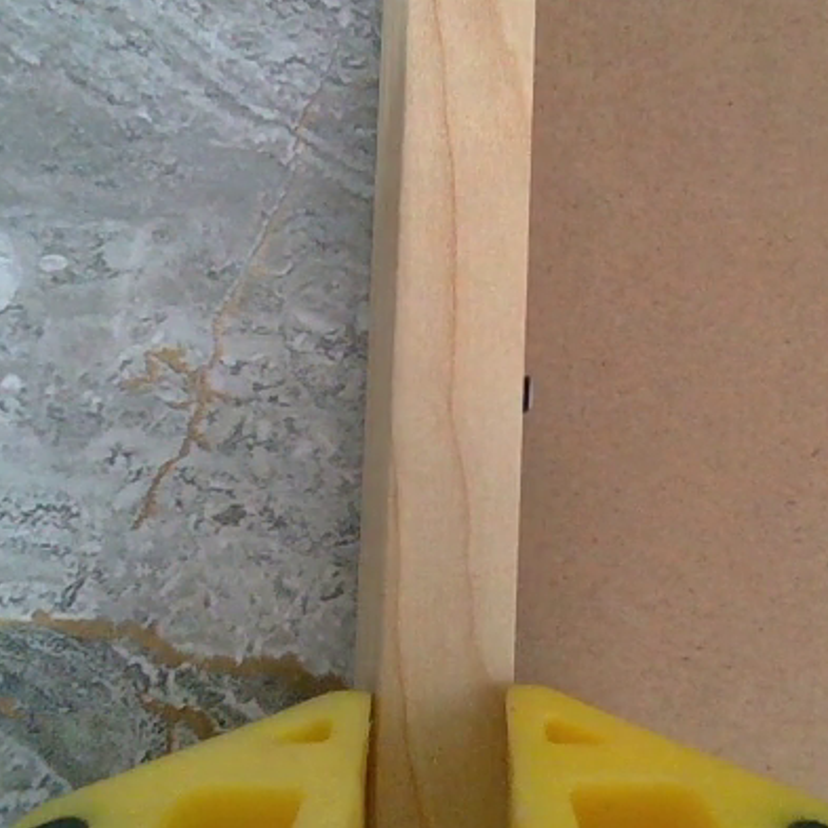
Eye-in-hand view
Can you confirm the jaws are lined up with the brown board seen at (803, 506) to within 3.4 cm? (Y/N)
N
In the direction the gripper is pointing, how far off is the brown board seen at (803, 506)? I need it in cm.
2.9 cm
